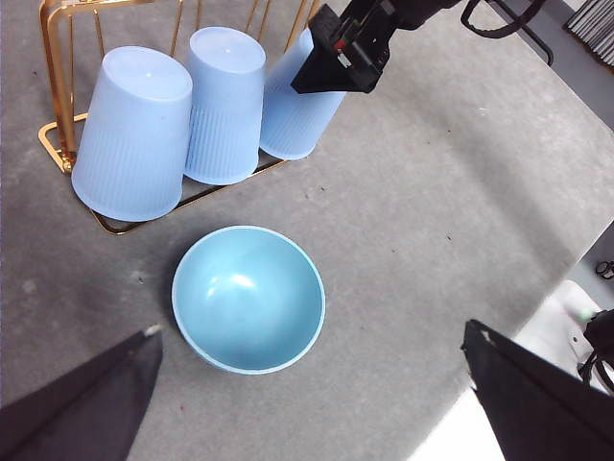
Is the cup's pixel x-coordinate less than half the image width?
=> yes
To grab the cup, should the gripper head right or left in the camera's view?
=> left
